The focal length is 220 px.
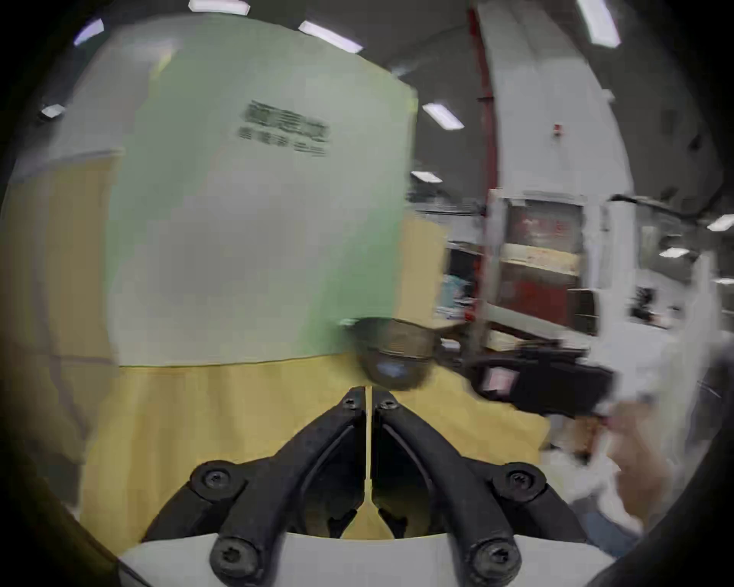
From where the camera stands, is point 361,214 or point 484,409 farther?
point 361,214

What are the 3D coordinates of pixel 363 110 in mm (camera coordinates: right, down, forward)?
(-17, -777, 706)

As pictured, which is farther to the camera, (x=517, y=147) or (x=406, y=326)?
(x=517, y=147)

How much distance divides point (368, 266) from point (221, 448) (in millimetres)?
769

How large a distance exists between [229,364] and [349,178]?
31.18 inches

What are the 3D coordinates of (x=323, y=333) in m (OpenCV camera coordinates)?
(-0.164, 0.145, 0.798)

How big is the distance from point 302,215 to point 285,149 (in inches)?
9.60

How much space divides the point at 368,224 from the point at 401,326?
45.8 cm

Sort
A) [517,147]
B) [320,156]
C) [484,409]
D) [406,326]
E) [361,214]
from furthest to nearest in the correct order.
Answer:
[517,147], [406,326], [361,214], [320,156], [484,409]

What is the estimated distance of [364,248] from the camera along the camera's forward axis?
84.1cm

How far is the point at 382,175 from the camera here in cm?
82.6

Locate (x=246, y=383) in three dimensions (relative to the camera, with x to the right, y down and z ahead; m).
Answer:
(-0.367, 0.270, 0.561)

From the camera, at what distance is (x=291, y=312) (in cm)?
71.5

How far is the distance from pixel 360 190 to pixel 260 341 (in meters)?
0.66

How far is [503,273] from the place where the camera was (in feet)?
3.89

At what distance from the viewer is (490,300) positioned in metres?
1.25

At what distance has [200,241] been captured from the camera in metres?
0.50

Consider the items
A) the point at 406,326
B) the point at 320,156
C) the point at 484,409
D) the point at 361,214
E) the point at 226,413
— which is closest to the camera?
the point at 226,413

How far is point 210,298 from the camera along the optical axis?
0.55 m

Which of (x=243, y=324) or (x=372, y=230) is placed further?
(x=372, y=230)

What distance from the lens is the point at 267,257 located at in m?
0.63

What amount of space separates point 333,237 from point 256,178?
1.107ft

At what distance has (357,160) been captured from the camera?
0.75 metres
